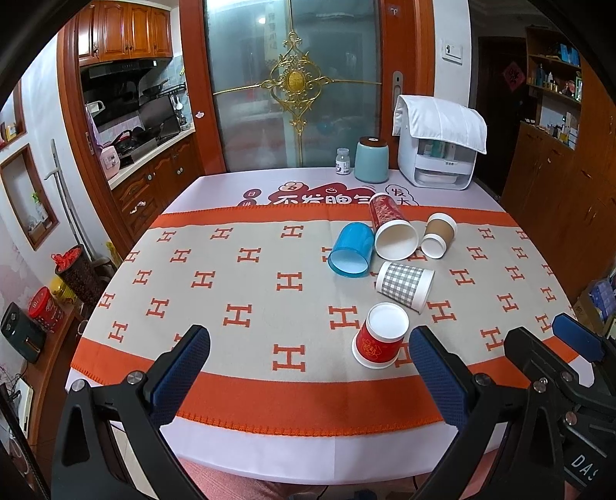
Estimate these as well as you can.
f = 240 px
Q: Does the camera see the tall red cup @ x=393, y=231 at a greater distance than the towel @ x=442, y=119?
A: No
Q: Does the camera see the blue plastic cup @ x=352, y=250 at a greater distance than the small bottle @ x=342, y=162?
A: No
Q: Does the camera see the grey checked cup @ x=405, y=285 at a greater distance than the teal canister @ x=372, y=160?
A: No
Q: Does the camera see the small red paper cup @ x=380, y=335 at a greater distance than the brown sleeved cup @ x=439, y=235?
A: No
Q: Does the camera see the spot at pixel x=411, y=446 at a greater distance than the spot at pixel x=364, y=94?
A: No
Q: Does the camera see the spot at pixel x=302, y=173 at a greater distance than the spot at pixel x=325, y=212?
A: Yes
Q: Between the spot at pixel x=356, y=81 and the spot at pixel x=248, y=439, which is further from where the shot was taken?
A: The spot at pixel x=356, y=81
